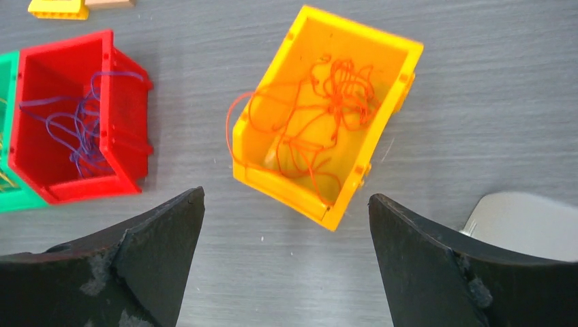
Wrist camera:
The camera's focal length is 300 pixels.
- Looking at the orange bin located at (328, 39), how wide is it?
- 11.9 cm
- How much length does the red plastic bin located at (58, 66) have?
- 18.7 cm
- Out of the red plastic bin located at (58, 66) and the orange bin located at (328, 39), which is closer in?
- the orange bin
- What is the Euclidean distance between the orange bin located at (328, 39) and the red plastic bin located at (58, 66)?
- 32.8 cm
